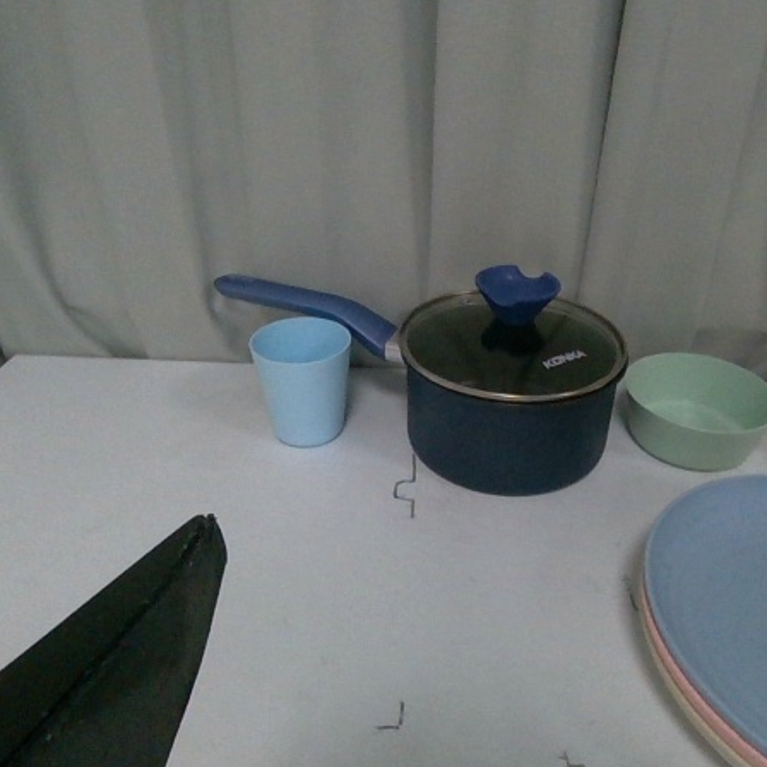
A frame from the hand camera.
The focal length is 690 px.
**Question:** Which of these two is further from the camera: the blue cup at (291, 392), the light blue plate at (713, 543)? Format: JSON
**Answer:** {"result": "blue cup"}

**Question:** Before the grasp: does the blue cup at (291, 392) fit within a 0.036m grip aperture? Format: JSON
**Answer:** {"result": false}

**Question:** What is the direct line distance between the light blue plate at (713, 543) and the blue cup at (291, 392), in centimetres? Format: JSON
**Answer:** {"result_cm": 30.9}

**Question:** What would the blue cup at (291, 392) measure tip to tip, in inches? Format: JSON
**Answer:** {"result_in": 4.1}

